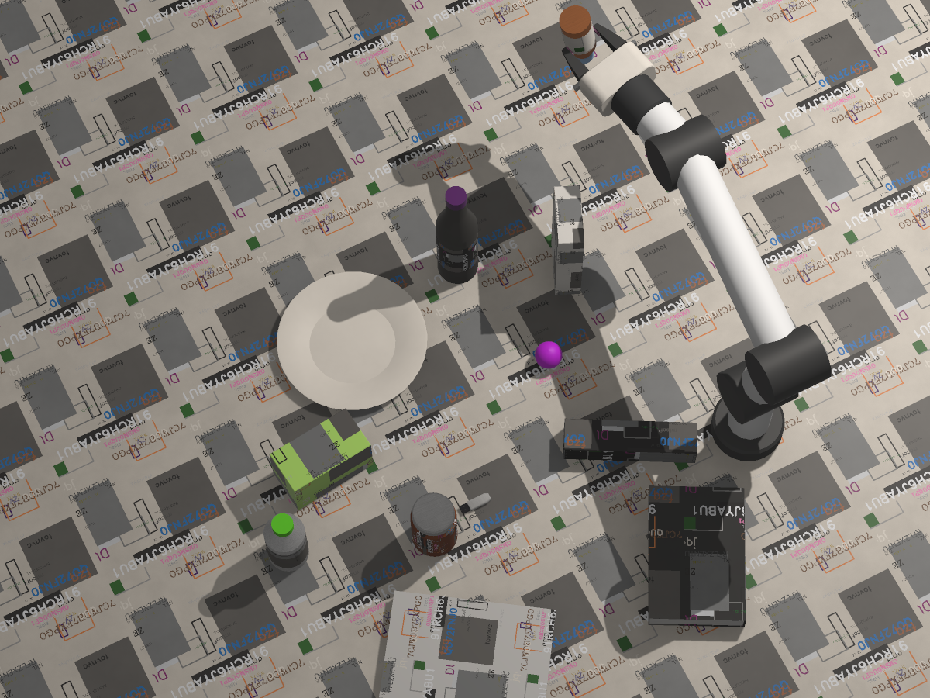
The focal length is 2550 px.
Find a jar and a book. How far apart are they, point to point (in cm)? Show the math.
Jar: at (433, 524), depth ~ 351.0 cm
Book: at (697, 556), depth ~ 356.2 cm
Difference across the image ~ 37.0 cm
Depth difference = 356.2 - 351.0 = 5.2 cm
Straight-line distance = sqrt(difference across the image**2 + depth difference**2) = sqrt(37.0**2 + 5.2**2) = 37.4 cm
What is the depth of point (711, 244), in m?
3.416
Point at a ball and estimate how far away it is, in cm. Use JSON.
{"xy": [548, 354], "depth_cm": 367.5}
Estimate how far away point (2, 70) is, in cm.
391.0
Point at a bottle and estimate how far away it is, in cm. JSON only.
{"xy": [578, 32], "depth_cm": 353.2}
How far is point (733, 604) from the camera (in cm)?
353.4
